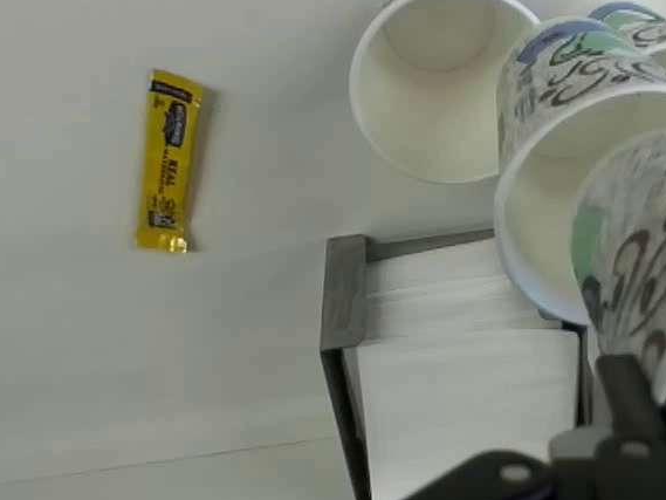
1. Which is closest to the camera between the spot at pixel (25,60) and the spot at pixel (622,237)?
The spot at pixel (622,237)
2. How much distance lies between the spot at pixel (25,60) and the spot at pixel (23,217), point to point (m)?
About 0.095 m
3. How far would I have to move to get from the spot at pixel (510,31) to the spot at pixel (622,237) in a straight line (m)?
About 0.289 m
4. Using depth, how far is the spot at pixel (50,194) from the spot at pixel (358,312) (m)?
About 0.192 m
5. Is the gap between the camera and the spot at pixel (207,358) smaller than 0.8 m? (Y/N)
Y
